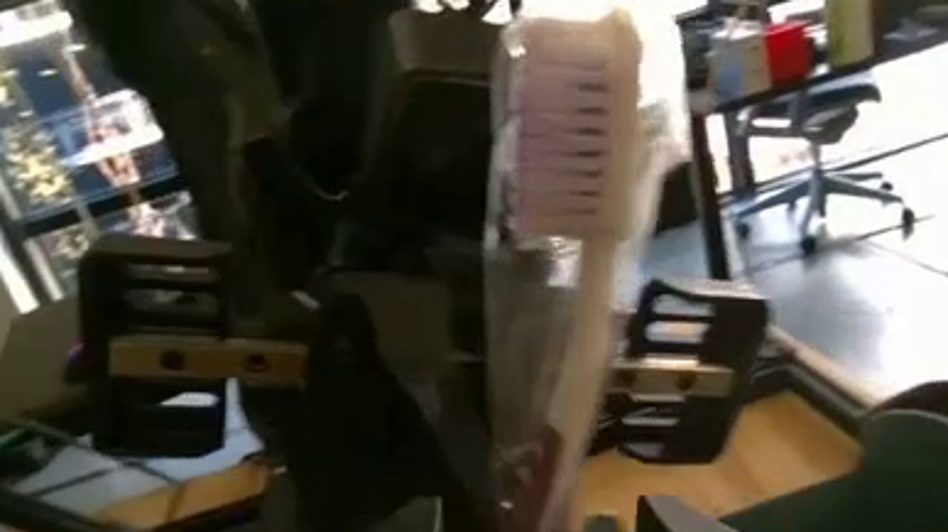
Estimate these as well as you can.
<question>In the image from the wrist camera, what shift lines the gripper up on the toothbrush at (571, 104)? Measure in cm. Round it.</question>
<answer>Right: 0 cm, up: 5 cm</answer>
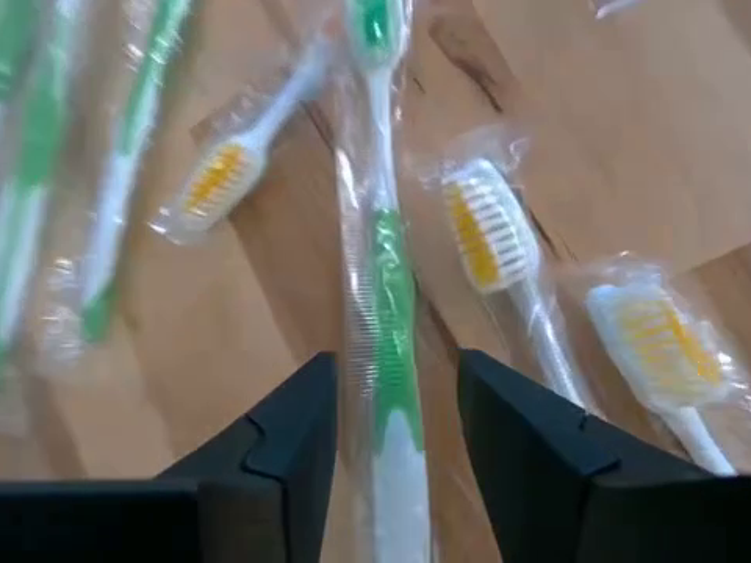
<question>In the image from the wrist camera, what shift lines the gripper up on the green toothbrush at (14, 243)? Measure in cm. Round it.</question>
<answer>Left: 12 cm, up: 1 cm</answer>
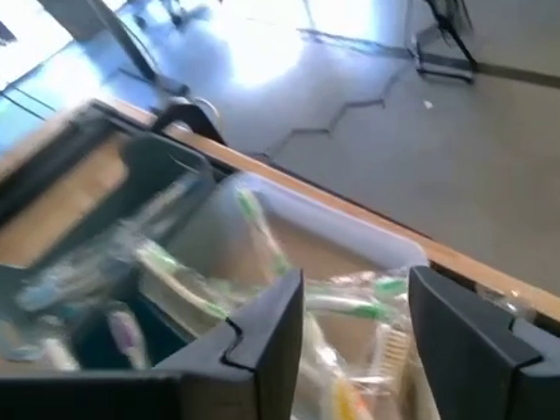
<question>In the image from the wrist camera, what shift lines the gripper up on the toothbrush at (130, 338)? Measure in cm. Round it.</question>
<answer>Left: 14 cm, down: 12 cm</answer>
